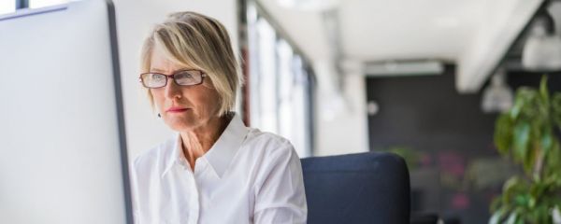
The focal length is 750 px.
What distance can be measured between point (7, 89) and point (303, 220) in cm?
50

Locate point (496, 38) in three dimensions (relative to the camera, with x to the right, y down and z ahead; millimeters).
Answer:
(2285, -778, 7902)

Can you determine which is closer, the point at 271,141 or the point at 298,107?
the point at 271,141

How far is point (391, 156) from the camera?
1470 mm

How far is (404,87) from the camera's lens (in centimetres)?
1303

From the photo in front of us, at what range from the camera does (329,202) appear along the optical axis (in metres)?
1.50

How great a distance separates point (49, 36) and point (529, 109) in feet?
16.8

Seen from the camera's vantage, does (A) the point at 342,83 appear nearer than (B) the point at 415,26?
No

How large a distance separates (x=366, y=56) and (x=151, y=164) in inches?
428

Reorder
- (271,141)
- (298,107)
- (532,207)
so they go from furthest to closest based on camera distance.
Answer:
(298,107), (532,207), (271,141)

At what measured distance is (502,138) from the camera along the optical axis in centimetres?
563

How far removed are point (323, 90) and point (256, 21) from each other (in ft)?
15.5

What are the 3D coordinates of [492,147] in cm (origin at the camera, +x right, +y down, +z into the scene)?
(357, 61, 1257)

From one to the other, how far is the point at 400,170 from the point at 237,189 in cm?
41

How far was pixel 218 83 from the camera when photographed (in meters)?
1.16

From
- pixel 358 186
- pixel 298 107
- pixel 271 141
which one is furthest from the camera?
pixel 298 107

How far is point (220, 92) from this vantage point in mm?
1191

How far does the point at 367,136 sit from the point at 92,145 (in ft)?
40.7

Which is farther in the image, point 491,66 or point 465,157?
point 465,157

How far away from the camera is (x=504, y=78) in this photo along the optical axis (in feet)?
40.8

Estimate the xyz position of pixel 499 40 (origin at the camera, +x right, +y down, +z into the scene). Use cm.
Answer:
(236, -77, 802)

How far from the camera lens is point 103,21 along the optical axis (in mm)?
793

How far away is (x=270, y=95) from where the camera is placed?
8.53 metres
